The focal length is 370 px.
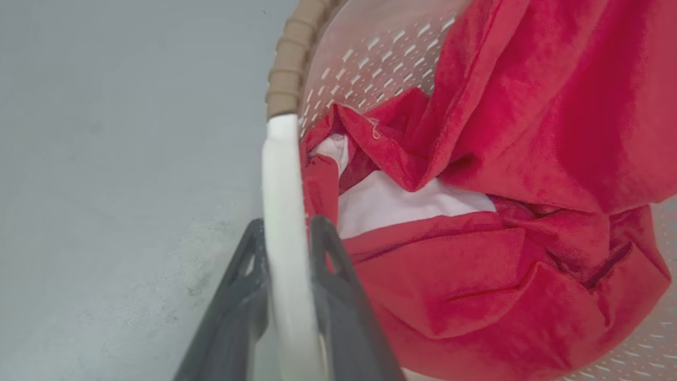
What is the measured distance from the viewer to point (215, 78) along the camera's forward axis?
29.0cm

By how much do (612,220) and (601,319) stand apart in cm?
6.8

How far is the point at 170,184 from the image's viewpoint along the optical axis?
0.277 metres

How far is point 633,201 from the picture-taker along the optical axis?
20.7cm

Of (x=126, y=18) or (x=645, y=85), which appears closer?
(x=645, y=85)

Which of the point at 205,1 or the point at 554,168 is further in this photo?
the point at 205,1

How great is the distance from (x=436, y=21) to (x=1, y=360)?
1.204ft

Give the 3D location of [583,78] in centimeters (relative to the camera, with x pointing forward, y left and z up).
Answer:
(18.8, -11.8, 5.4)

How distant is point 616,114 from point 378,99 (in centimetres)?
11.7

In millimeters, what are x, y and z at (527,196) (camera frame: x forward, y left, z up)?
(225, -110, -4)

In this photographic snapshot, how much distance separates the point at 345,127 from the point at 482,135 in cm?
7.5

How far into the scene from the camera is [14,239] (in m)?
0.258

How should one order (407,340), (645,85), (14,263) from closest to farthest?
(645,85), (407,340), (14,263)

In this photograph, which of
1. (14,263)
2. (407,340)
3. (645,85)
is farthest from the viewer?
(14,263)

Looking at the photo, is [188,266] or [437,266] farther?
[188,266]

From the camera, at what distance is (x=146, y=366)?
9.50 inches

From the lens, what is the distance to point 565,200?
0.732ft

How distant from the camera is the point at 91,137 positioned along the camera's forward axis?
0.274 meters

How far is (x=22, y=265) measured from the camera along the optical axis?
25.6 cm

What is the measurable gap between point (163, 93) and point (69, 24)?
10.2cm

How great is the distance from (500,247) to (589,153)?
0.228 ft

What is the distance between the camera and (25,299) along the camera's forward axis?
25.1 centimetres

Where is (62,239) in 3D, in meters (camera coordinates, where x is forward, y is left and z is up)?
(0.262, 0.215, -0.038)
